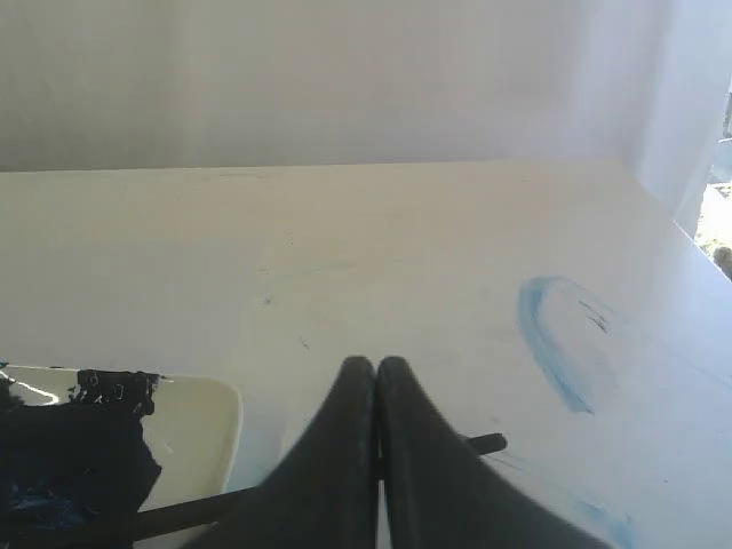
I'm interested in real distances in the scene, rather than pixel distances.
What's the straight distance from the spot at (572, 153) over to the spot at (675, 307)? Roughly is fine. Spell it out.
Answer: thirty-seven centimetres
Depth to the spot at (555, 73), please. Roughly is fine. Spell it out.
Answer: seventy-three centimetres
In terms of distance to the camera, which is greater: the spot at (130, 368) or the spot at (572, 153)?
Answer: the spot at (572, 153)
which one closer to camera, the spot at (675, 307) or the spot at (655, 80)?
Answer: the spot at (675, 307)
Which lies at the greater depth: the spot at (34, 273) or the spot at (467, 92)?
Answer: the spot at (467, 92)
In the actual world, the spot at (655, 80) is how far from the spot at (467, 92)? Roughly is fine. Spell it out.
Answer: twenty-four centimetres
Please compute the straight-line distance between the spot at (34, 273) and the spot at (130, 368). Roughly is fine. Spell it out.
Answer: nineteen centimetres
